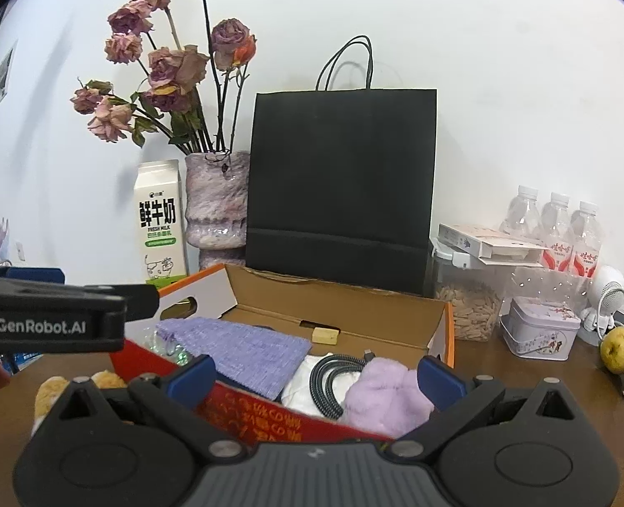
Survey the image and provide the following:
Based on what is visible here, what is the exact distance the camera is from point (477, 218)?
44.3 centimetres

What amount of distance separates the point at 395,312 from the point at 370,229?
108mm

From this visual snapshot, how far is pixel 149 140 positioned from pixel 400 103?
21.26 inches

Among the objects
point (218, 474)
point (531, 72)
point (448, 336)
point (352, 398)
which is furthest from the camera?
point (531, 72)

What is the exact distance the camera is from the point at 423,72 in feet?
1.350

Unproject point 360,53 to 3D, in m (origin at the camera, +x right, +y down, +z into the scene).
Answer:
(0.077, -0.335, 0.432)

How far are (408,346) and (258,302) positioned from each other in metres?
0.222

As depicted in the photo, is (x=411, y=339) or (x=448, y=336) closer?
(x=448, y=336)

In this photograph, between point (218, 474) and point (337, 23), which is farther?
point (337, 23)

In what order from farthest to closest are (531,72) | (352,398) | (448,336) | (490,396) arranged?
(531,72) → (448,336) → (352,398) → (490,396)

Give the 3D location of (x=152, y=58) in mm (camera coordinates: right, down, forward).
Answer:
(-204, -258, 303)

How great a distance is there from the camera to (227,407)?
198 millimetres

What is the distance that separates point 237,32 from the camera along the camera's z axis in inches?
11.90

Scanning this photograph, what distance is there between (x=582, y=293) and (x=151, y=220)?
27.36 inches

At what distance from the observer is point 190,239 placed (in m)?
0.457

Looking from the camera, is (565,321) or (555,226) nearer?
(565,321)

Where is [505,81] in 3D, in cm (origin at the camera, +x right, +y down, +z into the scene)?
(30.3, -28.7, 36.9)

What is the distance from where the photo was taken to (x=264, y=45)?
0.473 meters

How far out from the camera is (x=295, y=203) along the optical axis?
16.31 inches

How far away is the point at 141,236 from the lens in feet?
1.409

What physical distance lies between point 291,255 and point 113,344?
12.88 inches

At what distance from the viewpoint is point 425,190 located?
34.5 centimetres

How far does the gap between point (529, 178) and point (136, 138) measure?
0.614 meters
